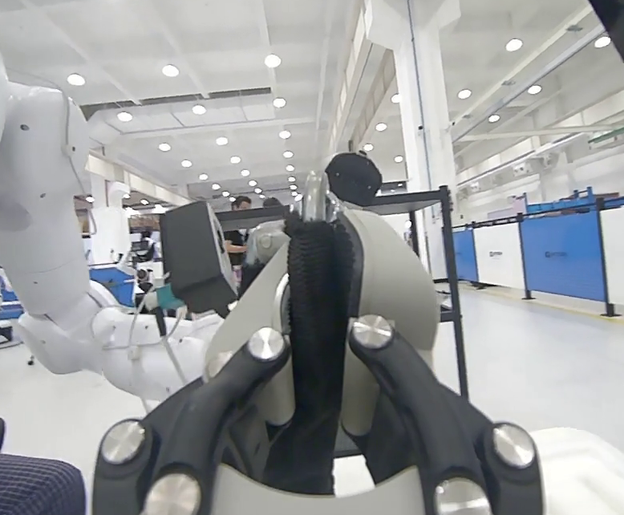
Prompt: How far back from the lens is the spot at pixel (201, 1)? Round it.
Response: 425 cm.

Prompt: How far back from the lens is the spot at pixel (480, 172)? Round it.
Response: 583 cm.

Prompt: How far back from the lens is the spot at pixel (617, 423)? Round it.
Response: 161 cm.

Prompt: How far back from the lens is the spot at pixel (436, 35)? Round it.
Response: 362 cm.

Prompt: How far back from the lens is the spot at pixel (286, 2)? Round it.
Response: 435 cm.

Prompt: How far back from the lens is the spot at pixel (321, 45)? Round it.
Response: 506 cm.

